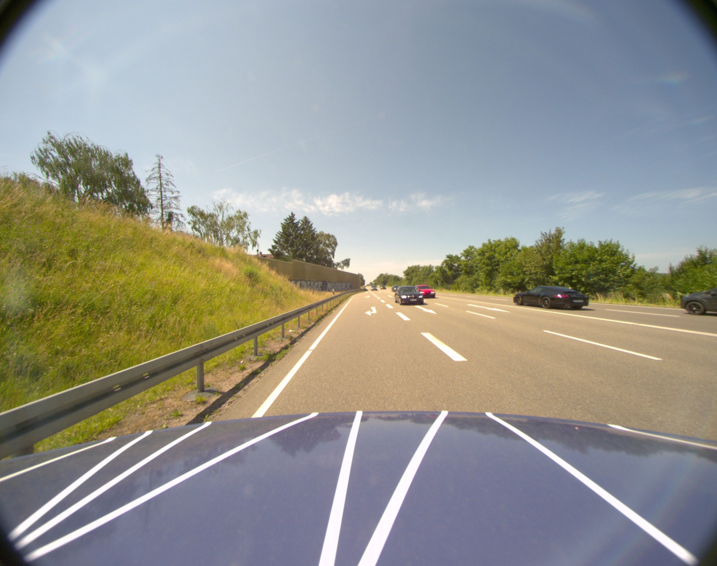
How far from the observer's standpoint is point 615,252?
23222 mm

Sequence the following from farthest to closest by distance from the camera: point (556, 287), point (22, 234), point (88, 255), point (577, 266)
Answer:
point (556, 287) > point (577, 266) > point (88, 255) > point (22, 234)

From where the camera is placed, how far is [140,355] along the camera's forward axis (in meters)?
5.71

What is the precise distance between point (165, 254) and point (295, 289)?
1202 cm

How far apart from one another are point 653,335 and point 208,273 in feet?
60.1

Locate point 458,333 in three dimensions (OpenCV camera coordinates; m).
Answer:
(3.28, 1.60, 8.42)

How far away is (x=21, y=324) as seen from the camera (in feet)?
15.3

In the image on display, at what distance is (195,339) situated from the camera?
7.19m

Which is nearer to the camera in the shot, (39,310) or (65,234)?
(39,310)

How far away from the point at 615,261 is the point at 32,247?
34932mm

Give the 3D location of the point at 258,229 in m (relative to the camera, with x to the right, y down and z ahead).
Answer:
(-16.28, -9.01, 40.42)

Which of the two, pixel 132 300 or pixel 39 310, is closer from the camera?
pixel 39 310

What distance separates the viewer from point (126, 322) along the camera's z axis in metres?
6.52

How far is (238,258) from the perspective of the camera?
21.2 m

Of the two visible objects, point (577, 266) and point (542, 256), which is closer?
point (577, 266)

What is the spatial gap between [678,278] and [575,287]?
6667 mm

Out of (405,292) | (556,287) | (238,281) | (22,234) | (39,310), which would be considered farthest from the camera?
(556,287)

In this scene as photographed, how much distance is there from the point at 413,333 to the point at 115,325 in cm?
822

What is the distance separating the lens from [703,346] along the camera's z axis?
606cm

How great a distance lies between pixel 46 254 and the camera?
21.9 ft

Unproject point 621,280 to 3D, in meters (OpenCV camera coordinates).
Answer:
(23.12, -0.47, 22.24)

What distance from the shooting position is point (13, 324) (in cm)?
464

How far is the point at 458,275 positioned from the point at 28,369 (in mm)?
65402
